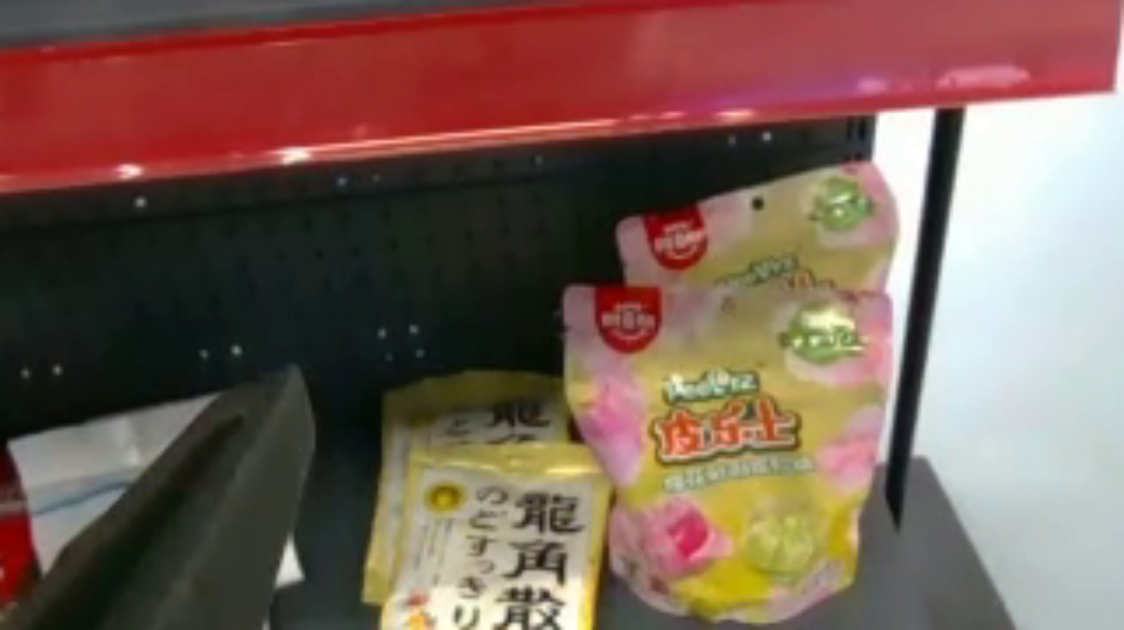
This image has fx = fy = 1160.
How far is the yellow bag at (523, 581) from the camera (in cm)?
70.5
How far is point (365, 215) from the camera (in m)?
0.759
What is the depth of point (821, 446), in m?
0.629
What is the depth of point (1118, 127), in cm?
198.2
